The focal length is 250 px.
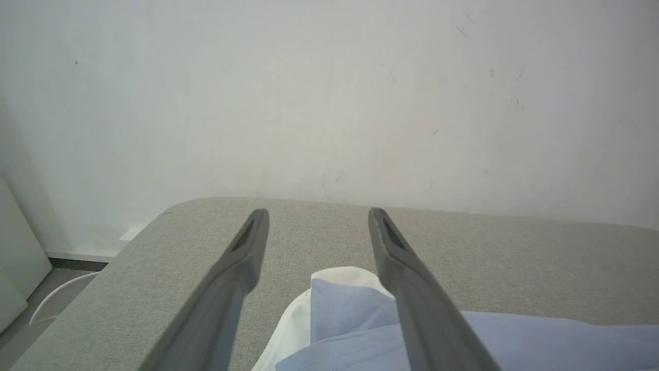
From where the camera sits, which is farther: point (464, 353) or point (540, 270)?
point (540, 270)

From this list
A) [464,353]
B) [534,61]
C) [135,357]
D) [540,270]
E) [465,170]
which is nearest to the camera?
[464,353]

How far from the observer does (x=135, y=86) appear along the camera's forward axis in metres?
0.518

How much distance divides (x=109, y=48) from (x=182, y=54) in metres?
0.147

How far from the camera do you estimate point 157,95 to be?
52.8cm

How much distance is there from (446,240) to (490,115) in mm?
335

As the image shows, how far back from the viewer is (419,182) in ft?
2.057

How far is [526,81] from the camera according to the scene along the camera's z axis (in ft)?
1.659

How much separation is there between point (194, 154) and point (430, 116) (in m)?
0.547

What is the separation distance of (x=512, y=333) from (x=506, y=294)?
0.056 metres

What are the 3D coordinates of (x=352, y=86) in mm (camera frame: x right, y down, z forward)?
(52, -188, 517)

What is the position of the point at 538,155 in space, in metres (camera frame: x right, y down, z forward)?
(0.504, -0.055, 0.589)

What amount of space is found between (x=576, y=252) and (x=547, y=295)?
13.5cm

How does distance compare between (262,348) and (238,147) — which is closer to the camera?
(262,348)

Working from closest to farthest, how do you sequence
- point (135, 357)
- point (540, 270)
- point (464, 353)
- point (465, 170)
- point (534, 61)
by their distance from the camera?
point (464, 353) < point (135, 357) < point (540, 270) < point (534, 61) < point (465, 170)

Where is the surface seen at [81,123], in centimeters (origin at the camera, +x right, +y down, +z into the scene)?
(-56.5, -12.5, 55.6)

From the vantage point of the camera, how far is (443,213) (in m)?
0.458

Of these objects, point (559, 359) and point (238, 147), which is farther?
point (238, 147)

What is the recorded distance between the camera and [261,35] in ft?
1.553

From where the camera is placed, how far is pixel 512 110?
0.536 m

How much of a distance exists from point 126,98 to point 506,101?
31.94 inches

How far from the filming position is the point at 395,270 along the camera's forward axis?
0.238 ft

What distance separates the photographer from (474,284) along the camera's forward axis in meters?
0.296
